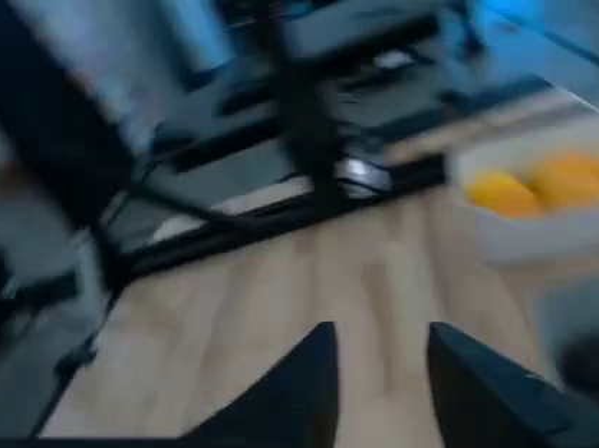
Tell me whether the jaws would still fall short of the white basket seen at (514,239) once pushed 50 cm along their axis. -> no
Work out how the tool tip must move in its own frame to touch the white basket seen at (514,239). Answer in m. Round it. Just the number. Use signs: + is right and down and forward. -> 0.16, 0.09, 0.35
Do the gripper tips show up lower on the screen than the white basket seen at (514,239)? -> yes
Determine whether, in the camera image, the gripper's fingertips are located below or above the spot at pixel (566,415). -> above
